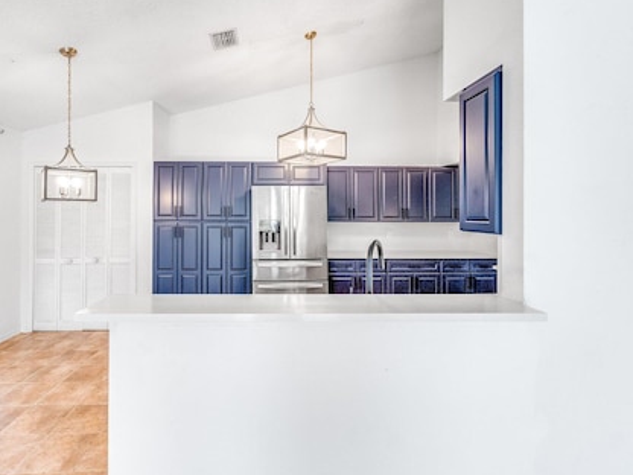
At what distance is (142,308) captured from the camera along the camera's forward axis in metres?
1.57

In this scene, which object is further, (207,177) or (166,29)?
(207,177)

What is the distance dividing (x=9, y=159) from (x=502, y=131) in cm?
494

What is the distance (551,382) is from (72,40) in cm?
341

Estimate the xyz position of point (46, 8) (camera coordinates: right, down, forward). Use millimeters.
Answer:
(-1614, -1366, 2317)

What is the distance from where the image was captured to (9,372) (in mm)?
3588

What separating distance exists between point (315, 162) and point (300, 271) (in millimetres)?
1406

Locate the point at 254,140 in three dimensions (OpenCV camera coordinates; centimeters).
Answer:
(-79, -122, 521)

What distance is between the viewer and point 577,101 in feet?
5.40

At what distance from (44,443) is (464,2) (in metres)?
3.37

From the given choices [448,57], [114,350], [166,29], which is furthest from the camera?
[166,29]

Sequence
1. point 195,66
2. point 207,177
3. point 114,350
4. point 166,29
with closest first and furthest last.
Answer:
point 114,350
point 166,29
point 195,66
point 207,177

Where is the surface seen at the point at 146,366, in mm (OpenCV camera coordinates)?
(-621, 462, 1536)

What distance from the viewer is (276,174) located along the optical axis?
15.6 ft

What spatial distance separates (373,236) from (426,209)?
716 millimetres

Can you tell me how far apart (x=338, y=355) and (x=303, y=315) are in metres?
0.21

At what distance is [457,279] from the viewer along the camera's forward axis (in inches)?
194

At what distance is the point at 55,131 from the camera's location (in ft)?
15.3

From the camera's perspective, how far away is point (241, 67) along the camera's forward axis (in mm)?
4127

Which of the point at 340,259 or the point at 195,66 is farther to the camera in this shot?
the point at 340,259

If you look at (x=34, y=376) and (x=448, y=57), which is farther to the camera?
(x=34, y=376)

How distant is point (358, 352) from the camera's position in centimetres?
162

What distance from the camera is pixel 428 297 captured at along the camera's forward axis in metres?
1.89
